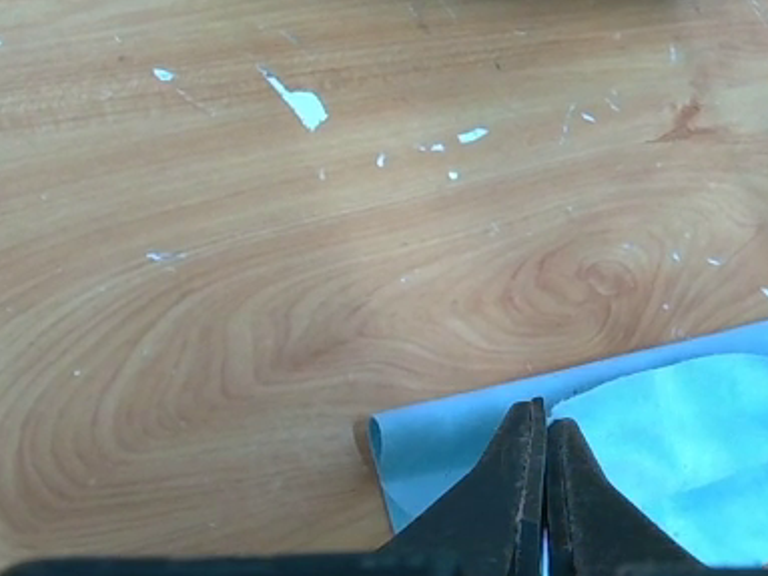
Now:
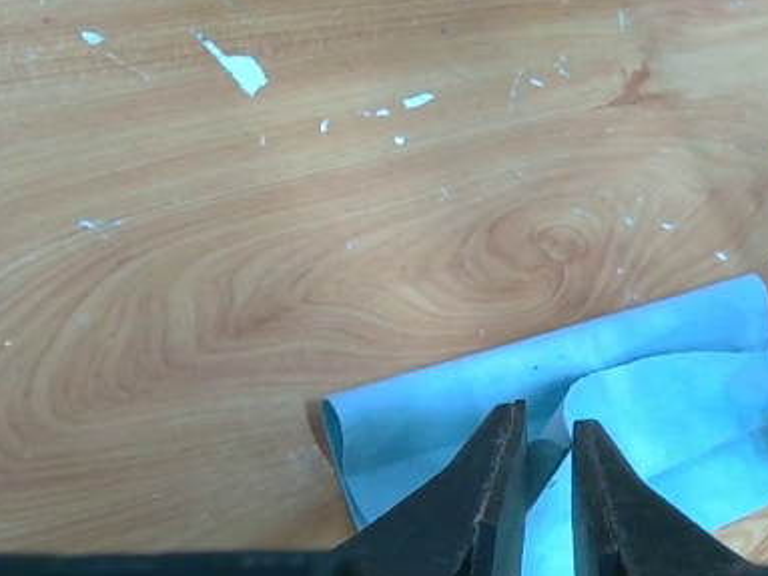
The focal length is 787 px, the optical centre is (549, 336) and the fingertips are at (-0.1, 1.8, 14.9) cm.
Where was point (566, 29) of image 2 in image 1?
[618, 63]
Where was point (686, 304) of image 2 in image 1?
[731, 339]
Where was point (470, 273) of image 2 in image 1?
[519, 308]
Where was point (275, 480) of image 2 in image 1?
[326, 510]
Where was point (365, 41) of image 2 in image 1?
[423, 76]
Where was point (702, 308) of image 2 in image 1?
[747, 343]
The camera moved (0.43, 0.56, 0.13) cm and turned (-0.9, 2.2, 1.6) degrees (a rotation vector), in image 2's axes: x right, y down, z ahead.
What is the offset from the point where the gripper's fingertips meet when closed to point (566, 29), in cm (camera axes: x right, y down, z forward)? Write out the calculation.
Same point in image 1: (618, 63)
Lens distortion: small, but the point shifts too little to triangulate reliably
Depth ~ 22.8 cm
Right of the camera = (x - centre x) * depth / focal length = (566 - 549) * 22.8 / 787 = 0.5 cm
Down from the camera = (y - centre y) * depth / focal length = (29 - 336) * 22.8 / 787 = -8.9 cm
From the fingertips = (right, down, depth) - fingertips = (0.5, -8.9, 22.8) - (-0.1, 1.8, 14.9) = (0.6, -10.7, 7.9) cm
Is that point where the fingertips would close? no
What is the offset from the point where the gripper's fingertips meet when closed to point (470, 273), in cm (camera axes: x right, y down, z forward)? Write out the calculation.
Same point in image 1: (519, 308)
Lens distortion: small
With the camera's turn undone = (519, 308) rotated by (0.9, -2.2, -1.6) degrees = (488, 297)
Parallax in y = 297 - 273 = 24 px
Pixels from centre = 297 - 336 = -39 px
Depth = (focal length * move down - pixels from centre * move ahead) / parallax = (787 * 0.56 - (-39) * 0.13) / 24 = (440.72 - (-5.07)) / 24 = 445.79 / 24 = 18.6 cm
Right of the camera = (x - centre x) * depth / focal length = (470 - 549) * 18.6 / 787 = -1.9 cm
Down from the camera = (y - centre y) * depth / focal length = (273 - 336) * 18.6 / 787 = -1.5 cm
From the fingertips = (right, down, depth) - fingertips = (-1.9, -1.5, 18.6) - (-0.1, 1.8, 14.9) = (-1.8, -3.3, 3.7) cm
Is that point where the fingertips would close? no
